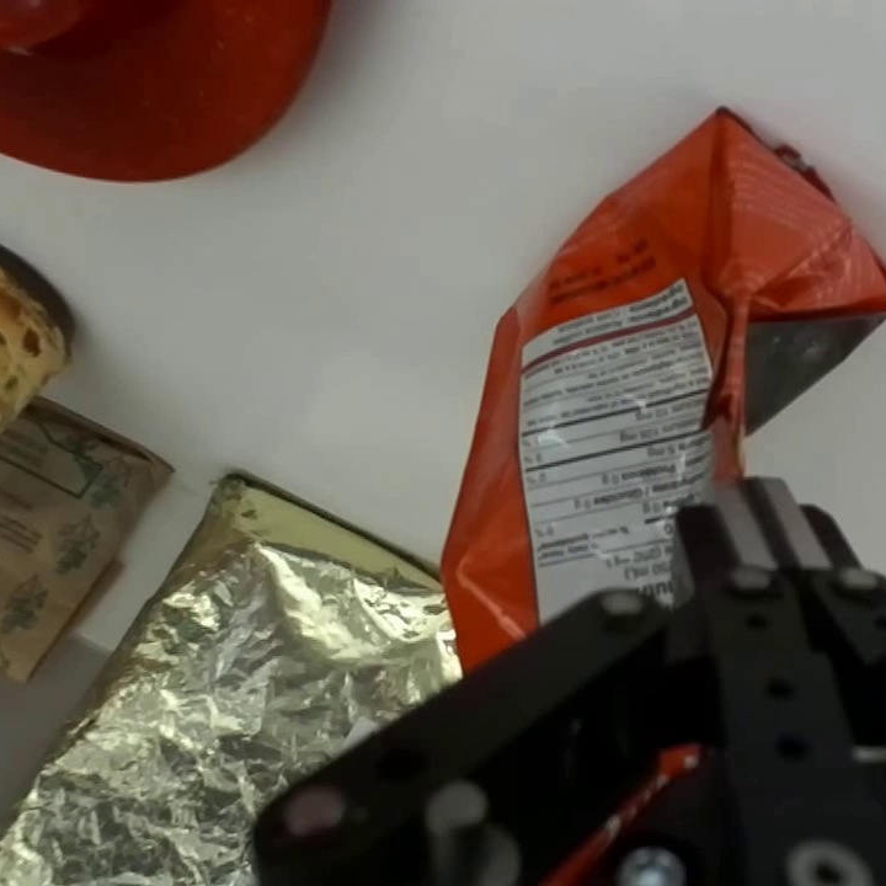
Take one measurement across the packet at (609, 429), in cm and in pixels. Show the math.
True size ≈ 12.3 cm
Edges: (457, 625), (811, 172)
Apparent size = √((811 - 457)² + (625 - 172)²) = 575 px
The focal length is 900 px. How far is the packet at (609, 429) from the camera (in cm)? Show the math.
Distance from the camera = focal length · true size / apparent size = 900 · 12.3 / 575 = 19.3 cm
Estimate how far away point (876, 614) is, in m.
0.123
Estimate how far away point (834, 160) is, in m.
0.208
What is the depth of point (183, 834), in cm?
41.5
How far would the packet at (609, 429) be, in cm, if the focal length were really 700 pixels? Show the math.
Distance from the camera = focal length · true size / apparent size = 700 · 12.3 / 575 = 15.0 cm
